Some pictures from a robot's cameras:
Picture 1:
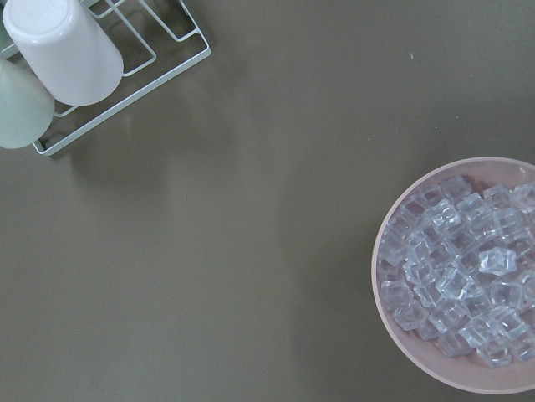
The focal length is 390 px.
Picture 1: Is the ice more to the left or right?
right
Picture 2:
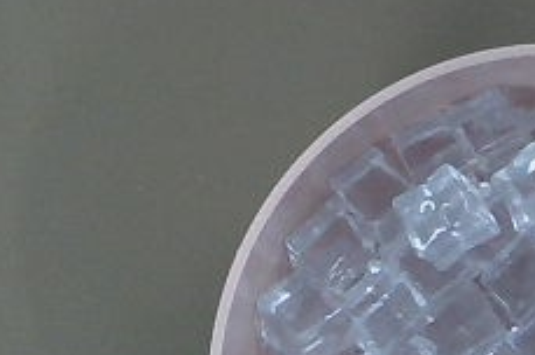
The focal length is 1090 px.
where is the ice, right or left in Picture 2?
right
